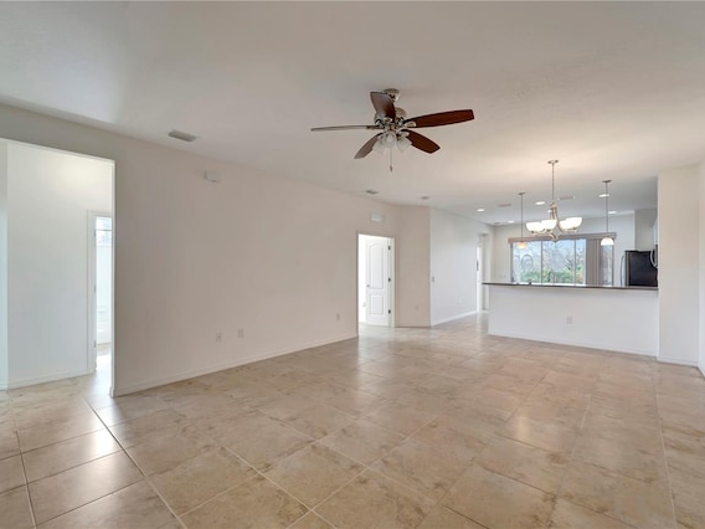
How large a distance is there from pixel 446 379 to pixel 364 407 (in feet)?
4.25

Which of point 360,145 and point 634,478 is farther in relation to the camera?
point 360,145

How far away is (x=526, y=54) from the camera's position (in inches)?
83.2

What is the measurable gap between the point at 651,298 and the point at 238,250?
6.38 metres

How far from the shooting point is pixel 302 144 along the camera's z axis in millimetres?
3759

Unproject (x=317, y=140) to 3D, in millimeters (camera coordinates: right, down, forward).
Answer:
(-389, -1372, 3641)

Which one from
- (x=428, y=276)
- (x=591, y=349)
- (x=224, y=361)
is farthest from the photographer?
(x=428, y=276)

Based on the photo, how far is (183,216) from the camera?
4.07 m

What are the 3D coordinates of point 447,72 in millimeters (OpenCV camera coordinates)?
(678, -1364, 2323)

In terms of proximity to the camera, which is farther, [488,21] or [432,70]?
[432,70]

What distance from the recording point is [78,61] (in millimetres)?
2263

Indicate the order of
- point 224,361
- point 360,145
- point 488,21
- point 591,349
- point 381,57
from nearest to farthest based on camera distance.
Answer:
1. point 488,21
2. point 381,57
3. point 360,145
4. point 224,361
5. point 591,349

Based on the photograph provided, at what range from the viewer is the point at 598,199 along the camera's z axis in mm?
6617

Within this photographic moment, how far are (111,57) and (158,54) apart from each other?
13.3 inches

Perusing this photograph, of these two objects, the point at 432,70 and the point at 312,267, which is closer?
the point at 432,70

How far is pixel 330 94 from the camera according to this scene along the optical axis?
8.70 ft

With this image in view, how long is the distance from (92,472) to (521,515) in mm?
2753

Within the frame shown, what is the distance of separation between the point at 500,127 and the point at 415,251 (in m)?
4.43

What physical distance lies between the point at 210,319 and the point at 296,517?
3.01 m

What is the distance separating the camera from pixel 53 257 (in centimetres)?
406

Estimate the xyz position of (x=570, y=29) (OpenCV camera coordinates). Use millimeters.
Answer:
(1269, -1368, 1893)

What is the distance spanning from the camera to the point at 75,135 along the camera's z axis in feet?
10.8

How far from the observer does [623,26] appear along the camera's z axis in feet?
6.13
